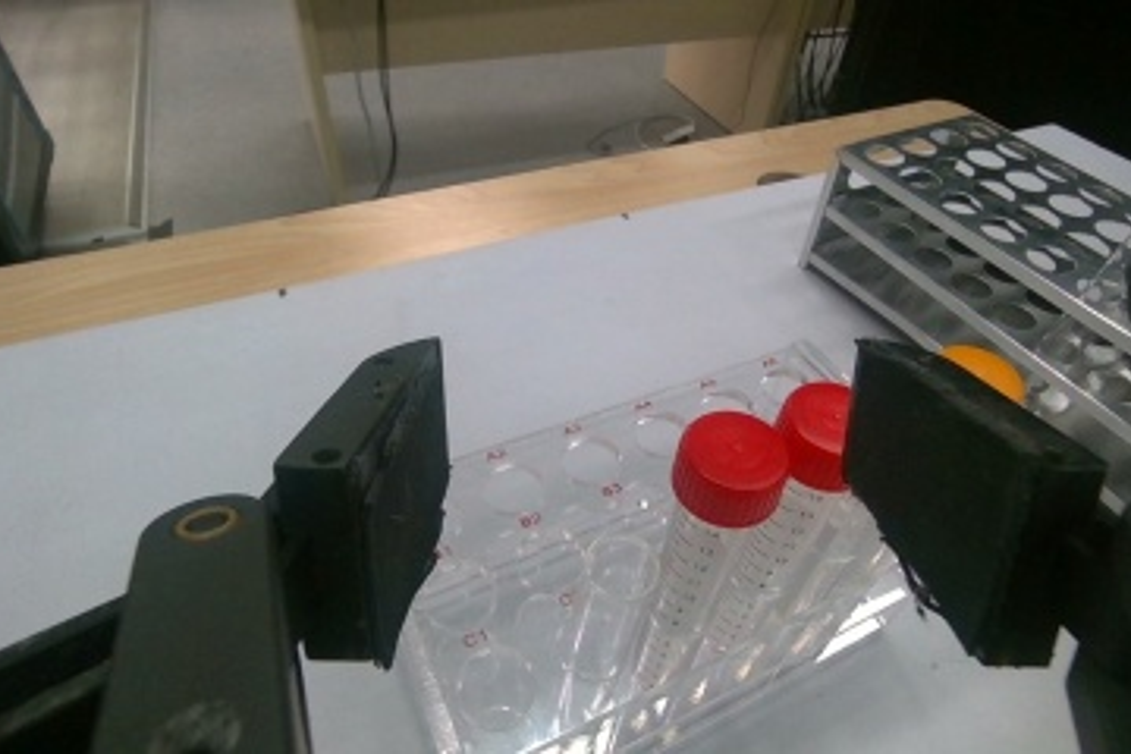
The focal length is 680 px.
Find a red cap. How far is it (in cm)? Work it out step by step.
Location: (727, 472)
Edge pixels: (676, 456), (783, 483)
Apparent span = √((783 − 676)² + (483 − 456)²) = 110 px
Physical span ≈ 2.0 cm
Depth = focal length × physical span ÷ apparent span = 680 × 2.0 ÷ 110 = 12.4 cm
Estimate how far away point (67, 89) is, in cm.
203.8
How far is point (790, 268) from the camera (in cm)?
38.7
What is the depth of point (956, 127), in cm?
36.1
